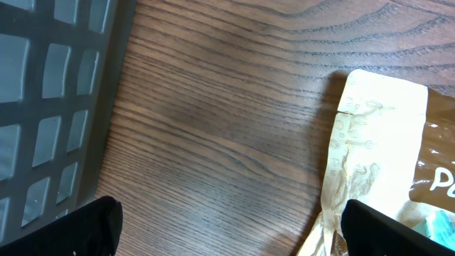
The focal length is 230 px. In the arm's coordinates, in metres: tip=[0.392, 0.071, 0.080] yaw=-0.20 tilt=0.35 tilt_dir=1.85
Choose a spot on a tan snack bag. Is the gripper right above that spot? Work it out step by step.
Tan snack bag: at (391, 168)
Going straight down, the gripper lands at: (245, 156)
Error right in the image ~ 0.082 m
Error up in the image ~ 0.009 m (as if seen from straight overhead; perspective puts the point's pixel below the landing spot)
Image right, in the arm's axes = (cos(yaw), sin(yaw)) = (cos(-0.20), sin(-0.20)) = (0.980, -0.199)
Image up, in the arm's axes = (-sin(yaw), cos(yaw)) = (0.199, 0.980)
Move = error right * image right + error up * image up = 0.082 * (0.980, -0.199) + 0.009 * (0.199, 0.980) = (0.082, -0.007) m
New position = tip + move = (0.392, 0.071) + (0.082, -0.007) = (0.474, 0.064) m
Distance to move = sqrt(0.082**2 + (-0.007)**2) = 0.082 m
Lined up (within 0.02 m)? 0.082 >= 0.02, so no
